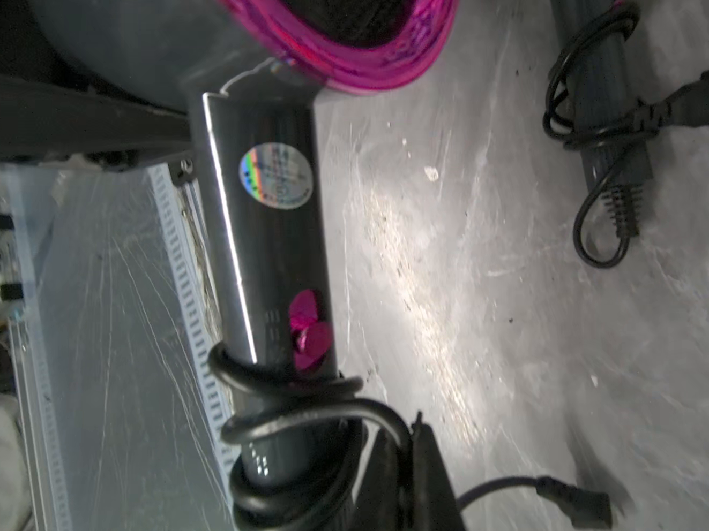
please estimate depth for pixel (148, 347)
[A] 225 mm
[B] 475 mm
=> [B]
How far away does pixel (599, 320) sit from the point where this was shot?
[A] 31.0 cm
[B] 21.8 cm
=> [B]
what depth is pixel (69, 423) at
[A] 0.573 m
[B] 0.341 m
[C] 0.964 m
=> [A]
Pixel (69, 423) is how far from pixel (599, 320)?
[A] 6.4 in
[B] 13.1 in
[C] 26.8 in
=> [C]
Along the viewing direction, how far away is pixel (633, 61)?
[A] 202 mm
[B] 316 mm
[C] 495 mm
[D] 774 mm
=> [A]
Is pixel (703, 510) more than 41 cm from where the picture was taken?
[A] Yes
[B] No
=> [B]
